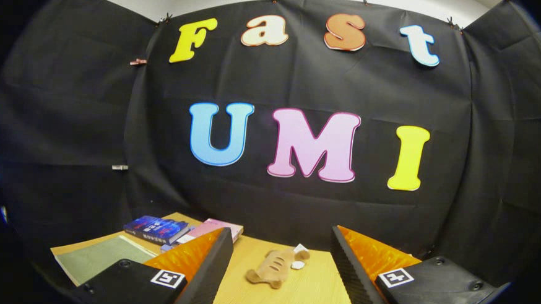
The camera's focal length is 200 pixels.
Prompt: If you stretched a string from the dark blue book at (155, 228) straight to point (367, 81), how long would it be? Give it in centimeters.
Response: 105.8 centimeters

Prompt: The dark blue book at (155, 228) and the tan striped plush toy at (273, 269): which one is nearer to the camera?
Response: the tan striped plush toy

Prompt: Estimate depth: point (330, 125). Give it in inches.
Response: 29.2 inches

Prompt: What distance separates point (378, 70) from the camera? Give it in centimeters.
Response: 67.2 centimeters

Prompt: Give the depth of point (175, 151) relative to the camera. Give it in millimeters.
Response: 966 millimeters

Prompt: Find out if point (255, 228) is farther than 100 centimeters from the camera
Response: no

